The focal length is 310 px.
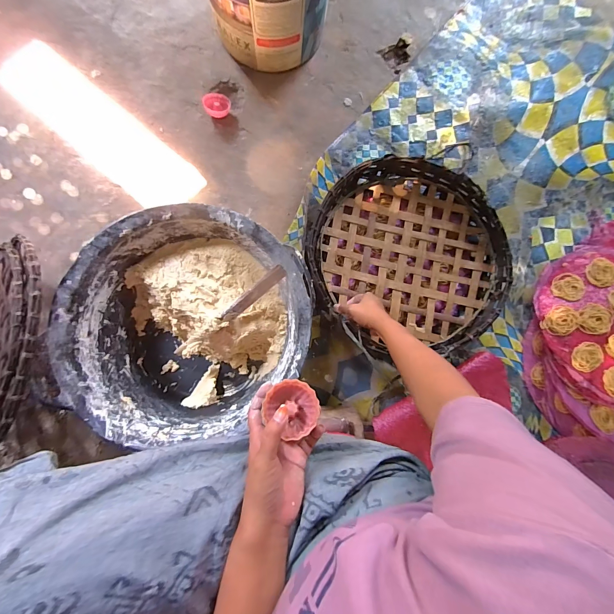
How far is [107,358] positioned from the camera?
57.5 centimetres

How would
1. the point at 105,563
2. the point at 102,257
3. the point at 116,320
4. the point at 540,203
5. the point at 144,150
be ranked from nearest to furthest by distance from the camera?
the point at 105,563
the point at 102,257
the point at 116,320
the point at 144,150
the point at 540,203

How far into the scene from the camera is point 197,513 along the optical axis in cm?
30.5

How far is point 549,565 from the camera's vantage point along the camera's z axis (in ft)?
0.43

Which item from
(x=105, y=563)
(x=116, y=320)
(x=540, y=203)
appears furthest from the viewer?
(x=540, y=203)

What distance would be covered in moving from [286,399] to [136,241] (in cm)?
41.6

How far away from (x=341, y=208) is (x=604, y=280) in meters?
0.65

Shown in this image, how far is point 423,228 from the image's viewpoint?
730 millimetres

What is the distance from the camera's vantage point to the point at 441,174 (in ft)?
2.32

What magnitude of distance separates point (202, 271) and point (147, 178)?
0.995ft

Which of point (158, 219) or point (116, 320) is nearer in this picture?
point (158, 219)

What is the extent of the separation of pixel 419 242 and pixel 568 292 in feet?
1.24

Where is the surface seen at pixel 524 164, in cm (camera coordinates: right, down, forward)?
(55.7, -36.6, 78.9)

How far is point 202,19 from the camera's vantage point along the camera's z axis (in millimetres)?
788

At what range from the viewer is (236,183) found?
28.76 inches

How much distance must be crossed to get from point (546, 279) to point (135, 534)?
0.93 metres

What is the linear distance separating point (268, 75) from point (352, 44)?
24.1 cm

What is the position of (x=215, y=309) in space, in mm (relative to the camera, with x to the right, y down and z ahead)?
(-175, 4, 587)

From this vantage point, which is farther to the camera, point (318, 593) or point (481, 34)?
point (481, 34)

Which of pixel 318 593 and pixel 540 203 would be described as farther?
pixel 540 203

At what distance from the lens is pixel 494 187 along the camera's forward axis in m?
0.78

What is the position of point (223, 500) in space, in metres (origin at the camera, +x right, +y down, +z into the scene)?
(-0.087, 0.201, 0.320)

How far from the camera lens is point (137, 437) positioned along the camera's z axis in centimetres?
49.1
